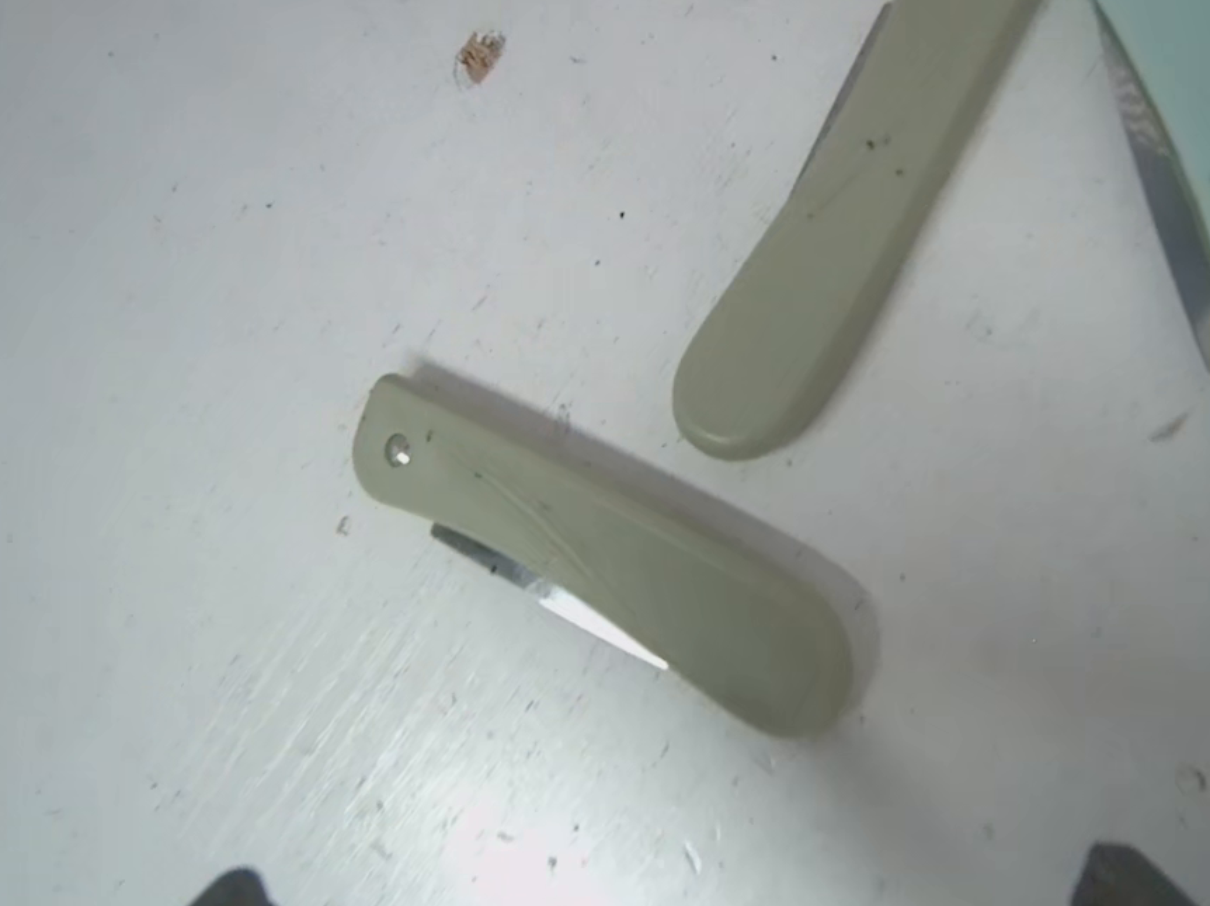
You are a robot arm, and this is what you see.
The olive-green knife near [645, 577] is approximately 2.3 cm in width.
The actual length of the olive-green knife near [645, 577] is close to 9.8 cm.
